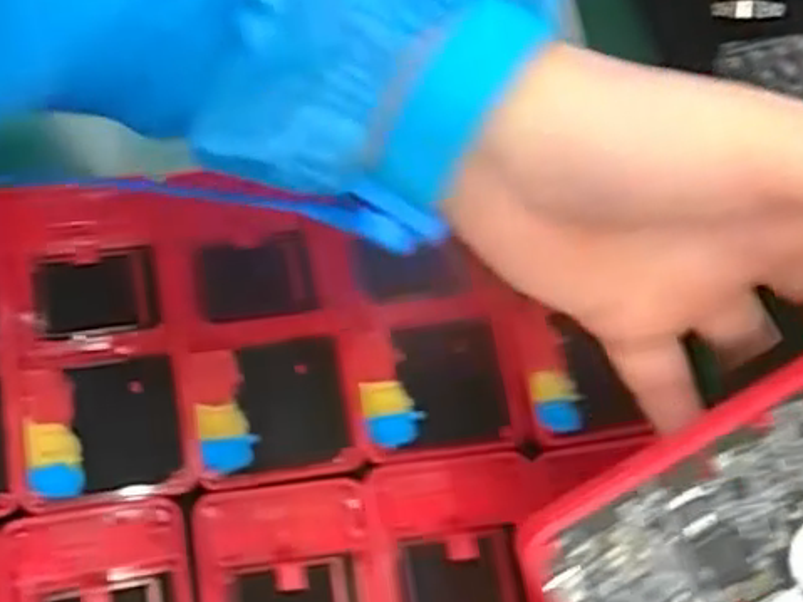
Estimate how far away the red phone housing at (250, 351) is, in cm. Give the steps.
Edge pixels: (218, 175), (260, 483)
True size ≈ 11.7 cm
Apparent size = √((260 - 218)² + (483 - 175)²) = 311 px
Focal length ≈ 970 px
Depth = focal length · true size / apparent size = 970 · 11.7 / 311 = 36.5 cm
